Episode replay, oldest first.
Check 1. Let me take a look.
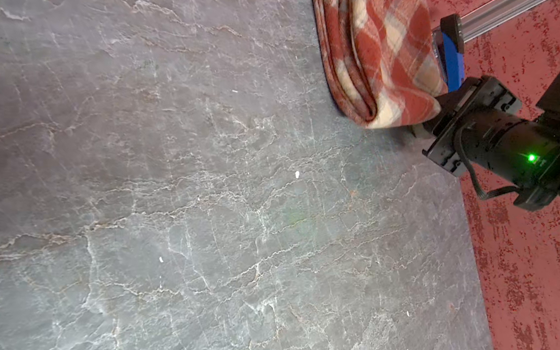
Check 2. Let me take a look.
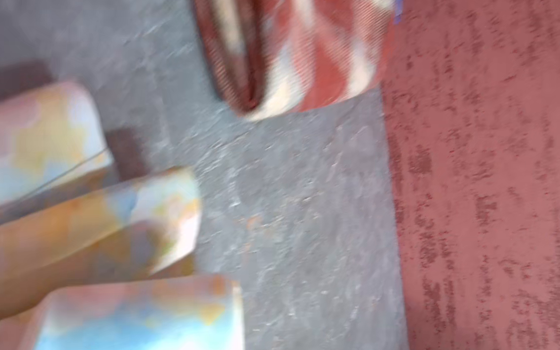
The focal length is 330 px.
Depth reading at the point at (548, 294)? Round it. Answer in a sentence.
The distance between the lens and the point at (548, 294) is 52 cm.
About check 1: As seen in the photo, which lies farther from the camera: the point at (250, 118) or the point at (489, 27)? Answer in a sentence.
Between the point at (250, 118) and the point at (489, 27), the object deeper in the scene is the point at (489, 27).
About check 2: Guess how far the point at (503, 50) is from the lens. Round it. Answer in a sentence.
Measured from the camera, the point at (503, 50) is 51 cm away.
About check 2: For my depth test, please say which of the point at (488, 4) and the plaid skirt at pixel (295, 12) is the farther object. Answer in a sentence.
Of the point at (488, 4) and the plaid skirt at pixel (295, 12), the one farther from the camera is the point at (488, 4).
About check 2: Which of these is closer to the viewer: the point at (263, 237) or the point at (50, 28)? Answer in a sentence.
Of the point at (263, 237) and the point at (50, 28), the one in front from the camera's view is the point at (50, 28).
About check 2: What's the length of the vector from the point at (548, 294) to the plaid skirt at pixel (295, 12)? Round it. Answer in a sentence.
The actual distance between the point at (548, 294) and the plaid skirt at pixel (295, 12) is close to 54 cm.
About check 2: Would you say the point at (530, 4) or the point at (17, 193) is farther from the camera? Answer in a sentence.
In terms of distance to the camera, between the point at (530, 4) and the point at (17, 193) the larger belongs to the point at (530, 4).
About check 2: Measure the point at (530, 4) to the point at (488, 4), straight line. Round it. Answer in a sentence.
The point at (488, 4) lies at a distance from the point at (530, 4) of about 4 cm.
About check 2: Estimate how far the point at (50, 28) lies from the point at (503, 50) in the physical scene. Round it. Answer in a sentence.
The estimated distance from the point at (50, 28) to the point at (503, 50) is 54 cm.
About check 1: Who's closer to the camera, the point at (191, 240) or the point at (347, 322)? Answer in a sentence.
Of the point at (347, 322) and the point at (191, 240), the one nearer the lens is the point at (191, 240).
